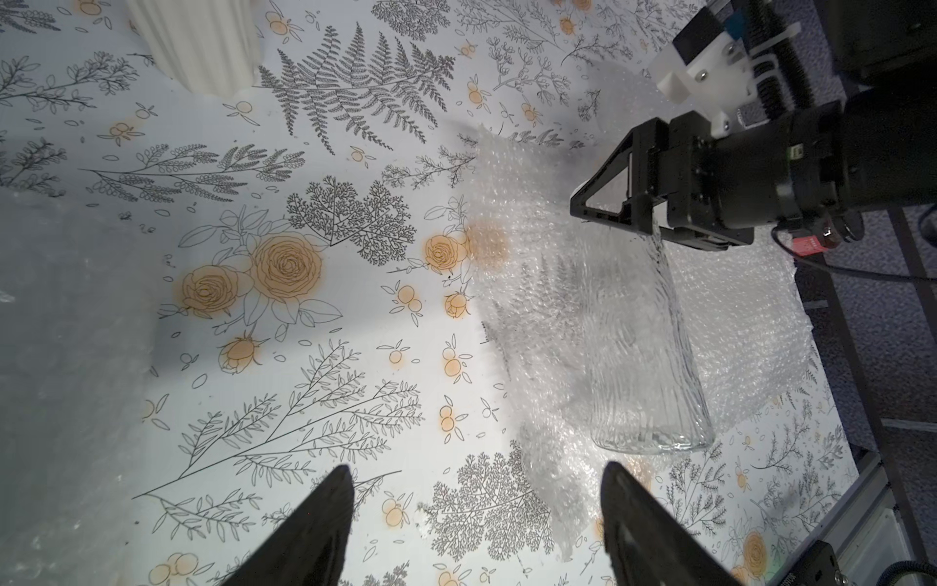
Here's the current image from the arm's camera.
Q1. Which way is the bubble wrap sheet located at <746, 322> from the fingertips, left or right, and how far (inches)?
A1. 11.9 in right

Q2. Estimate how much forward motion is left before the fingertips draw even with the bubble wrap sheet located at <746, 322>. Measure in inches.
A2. 9.7 in

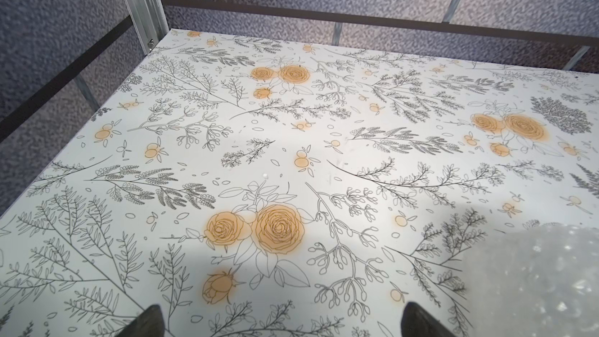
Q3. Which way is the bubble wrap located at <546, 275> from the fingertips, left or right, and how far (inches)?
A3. 4.8 in right

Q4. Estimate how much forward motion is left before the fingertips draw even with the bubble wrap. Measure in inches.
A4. 0.6 in

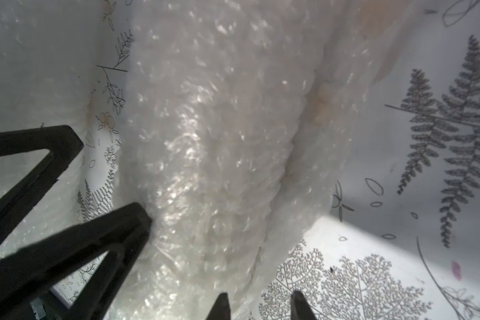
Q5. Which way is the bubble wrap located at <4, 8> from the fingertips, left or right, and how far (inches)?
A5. 5.4 in left

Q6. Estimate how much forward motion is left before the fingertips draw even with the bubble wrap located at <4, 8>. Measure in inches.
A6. 3.5 in

